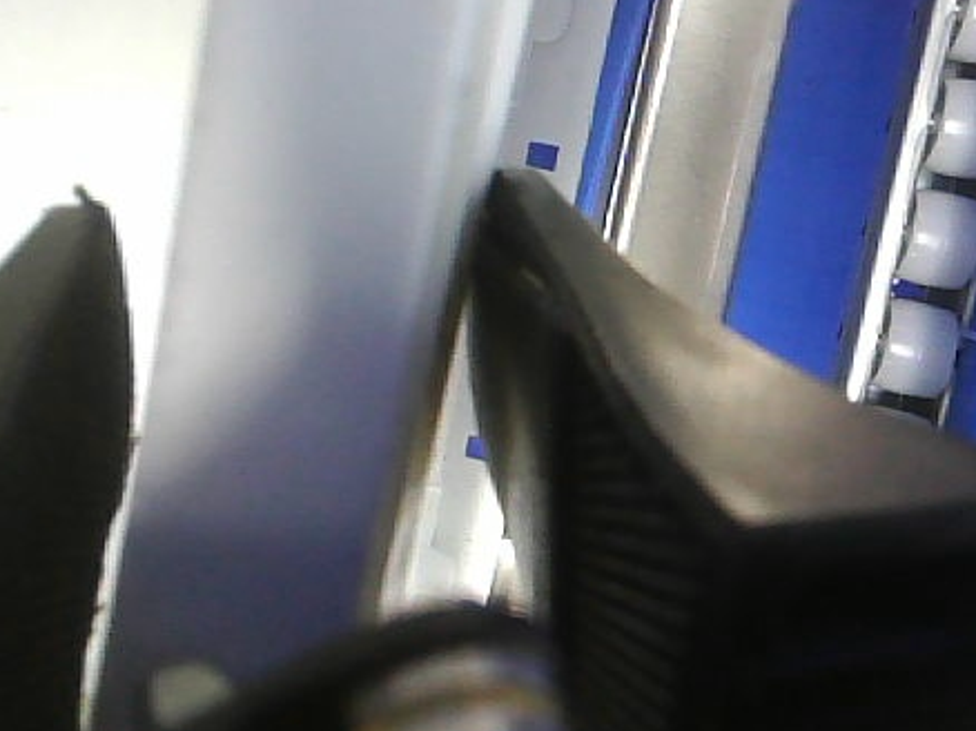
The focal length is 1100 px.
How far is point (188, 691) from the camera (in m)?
0.08
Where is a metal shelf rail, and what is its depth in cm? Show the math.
Position in the image: (711, 81)
Edges: (658, 50), (773, 76)
Span in pixels = sqrt((773 - 658)^2 + (76 - 50)^2) = 118 px
Real span ≈ 2.9 cm
Distance = focal length * real span / span in pixels = 1100 * 2.9 / 118 = 27.0 cm
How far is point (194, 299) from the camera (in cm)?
9.2
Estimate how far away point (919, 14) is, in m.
0.31
